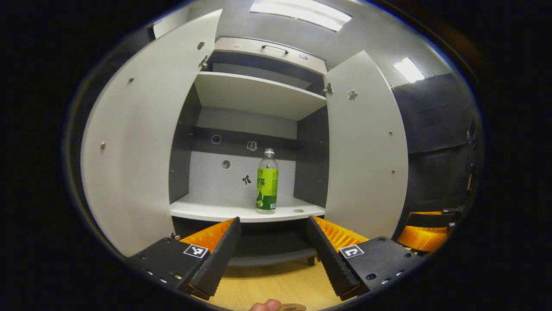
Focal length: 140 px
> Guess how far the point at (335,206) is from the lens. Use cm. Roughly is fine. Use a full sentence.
The point at (335,206) is at a depth of 36 cm.
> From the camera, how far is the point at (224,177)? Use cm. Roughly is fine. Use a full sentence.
The distance between the lens and the point at (224,177) is 53 cm.
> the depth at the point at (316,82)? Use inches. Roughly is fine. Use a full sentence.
The range from the camera to the point at (316,82) is 19 in.
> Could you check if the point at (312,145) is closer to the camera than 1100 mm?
yes
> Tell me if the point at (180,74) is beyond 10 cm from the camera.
yes
